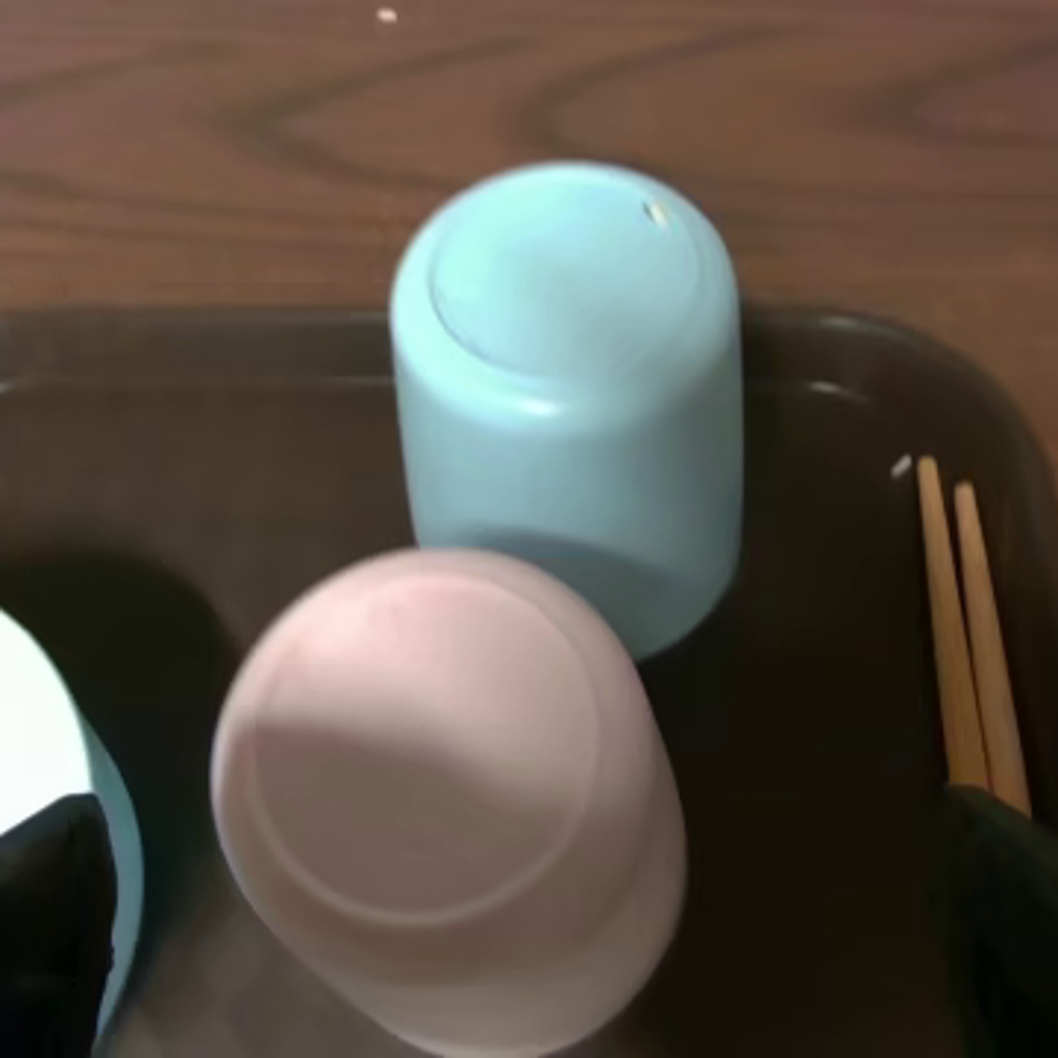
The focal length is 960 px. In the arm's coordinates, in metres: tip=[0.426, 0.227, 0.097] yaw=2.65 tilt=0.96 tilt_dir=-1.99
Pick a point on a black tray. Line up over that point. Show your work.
Black tray: pixel (121, 465)
Going straight down, the gripper lands at: (543, 903)
Error right in the picture ≈ -0.115 m
Error up in the picture ≈ 0.118 m
Picture right, in the arm's axes = (cos(yaw), sin(yaw)) = (cos(2.65), sin(2.65)) = (-0.882, 0.472)
Picture up, in the arm's axes = (-sin(yaw), cos(yaw)) = (-0.472, -0.882)
Move = error right × picture right + error up × picture up = -0.115 × (-0.882, 0.472) + 0.118 × (-0.472, -0.882) = (0.046, -0.158) m
New position = tip + move = (0.426, 0.227) + (0.046, -0.158) = (0.472, 0.069) m
Length of the move = √(0.046² + (-0.158)²) = 0.165 m
Lined up to begin with (within 0.02 m)? 0.165 ≥ 0.02, so no
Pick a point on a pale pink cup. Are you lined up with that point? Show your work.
Pale pink cup: pixel (451, 806)
Going straight down, the gripper lands at: (543, 903)
Error right in the picture ≈ -0.011 m
Error up in the picture ≈ 0.010 m
Picture right, in the arm's axes = (cos(yaw), sin(yaw)) = (cos(2.65), sin(2.65)) = (-0.882, 0.472)
Picture up, in the arm's axes = (-sin(yaw), cos(yaw)) = (-0.472, -0.882)
Move = error right × picture right + error up × picture up = -0.011 × (-0.882, 0.472) + 0.010 × (-0.472, -0.882) = (0.005, -0.014) m
New position = tip + move = (0.426, 0.227) + (0.005, -0.014) = (0.431, 0.213) m
Length of the move = √(0.005² + (-0.014)²) = 0.015 m
Lined up (within 0.02 m)? 0.015 < 0.02, so yes
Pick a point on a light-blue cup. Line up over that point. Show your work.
Light-blue cup: pixel (568, 298)
Going straight down, the gripper lands at: (543, 903)
Error right in the picture ≈ 0.005 m
Error up in the picture ≈ 0.089 m
Picture right, in the arm's axes = (cos(yaw), sin(yaw)) = (cos(2.65), sin(2.65)) = (-0.882, 0.472)
Picture up, in the arm's axes = (-sin(yaw), cos(yaw)) = (-0.472, -0.882)
Move = error right × picture right + error up × picture up = 0.005 × (-0.882, 0.472) + 0.089 × (-0.472, -0.882) = (-0.046, -0.076) m
New position = tip + move = (0.426, 0.227) + (-0.046, -0.076) = (0.380, 0.151) m
Length of the move = √((-0.046)² + (-0.076)²) = 0.089 m
Lined up to begin with (within 0.02 m)? 0.089 ≥ 0.02, so no
